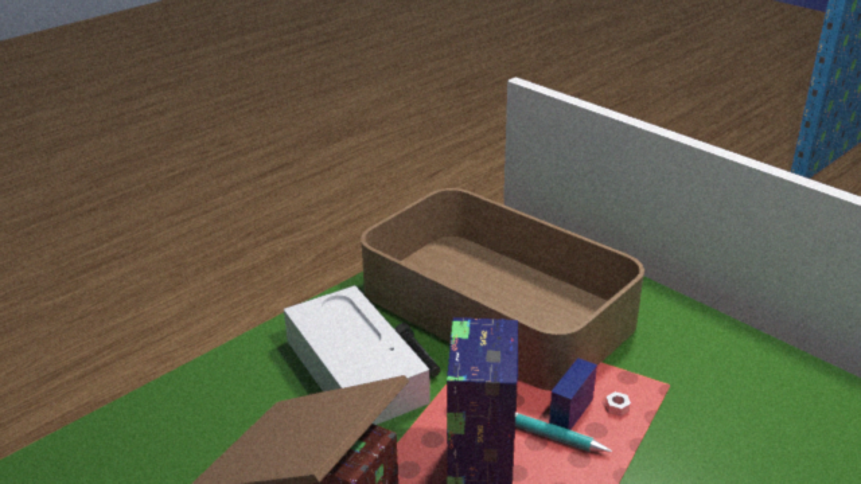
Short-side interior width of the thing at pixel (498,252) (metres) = 0.208 meters
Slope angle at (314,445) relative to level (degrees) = 33°
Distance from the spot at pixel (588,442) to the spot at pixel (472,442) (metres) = 0.179 meters
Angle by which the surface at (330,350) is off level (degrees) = 0°
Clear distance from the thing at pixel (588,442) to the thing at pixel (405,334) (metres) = 0.114 meters
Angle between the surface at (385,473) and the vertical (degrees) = 0°
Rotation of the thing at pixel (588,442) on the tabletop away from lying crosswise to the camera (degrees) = 27°
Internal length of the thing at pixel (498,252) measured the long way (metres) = 0.355 meters
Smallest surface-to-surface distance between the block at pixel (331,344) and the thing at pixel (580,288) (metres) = 0.039 meters
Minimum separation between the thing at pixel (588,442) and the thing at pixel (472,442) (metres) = 0.019 meters
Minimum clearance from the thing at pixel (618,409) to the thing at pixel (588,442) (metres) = 0.061 meters
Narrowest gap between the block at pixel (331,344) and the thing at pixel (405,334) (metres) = 0.019 meters
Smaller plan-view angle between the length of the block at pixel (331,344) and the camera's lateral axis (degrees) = 60°
